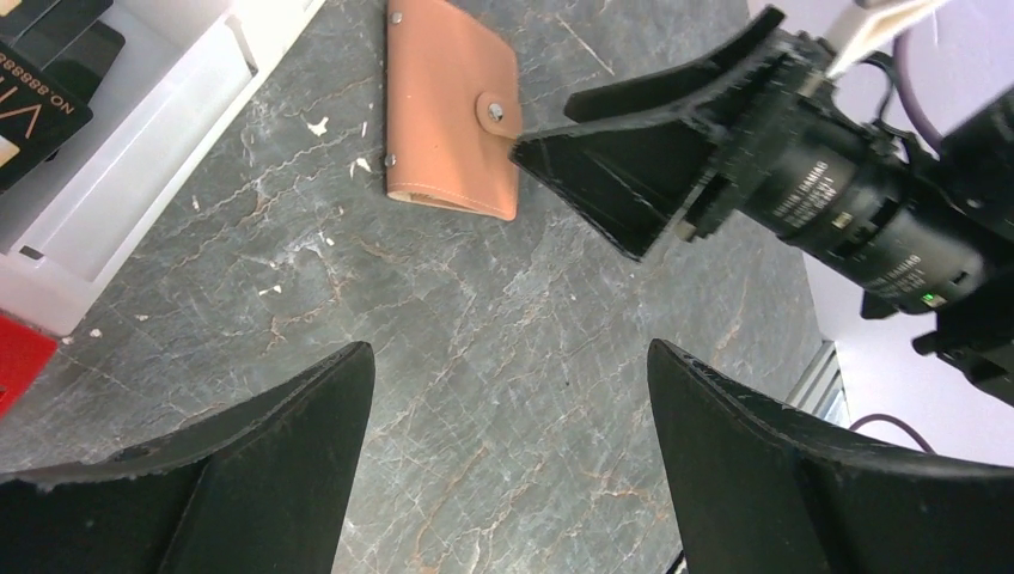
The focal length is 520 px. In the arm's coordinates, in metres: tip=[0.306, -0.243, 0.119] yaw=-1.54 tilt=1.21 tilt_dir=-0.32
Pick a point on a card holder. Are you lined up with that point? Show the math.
Card holder: at (452, 62)
Going straight down, the gripper lands at: (346, 366)
Gap right in the picture ≈ 0.037 m
Gap up in the picture ≈ 0.153 m
Picture right, in the arm's axes = (cos(yaw), sin(yaw)) = (cos(-1.54), sin(-1.54)) = (0.031, -1.000)
Picture up, in the arm's axes = (-sin(yaw), cos(yaw)) = (1.000, 0.031)
Move = gap right · picture right + gap up · picture up = 0.037 · (0.031, -1.000) + 0.153 · (1.000, 0.031) = (0.154, -0.032) m
New position = tip + move = (0.306, -0.243) + (0.154, -0.032) = (0.460, -0.275) m
Length of the move = √(0.154² + (-0.032)²) = 0.157 m
Lined up (within 0.02 m)? 0.157 ≥ 0.02, so no
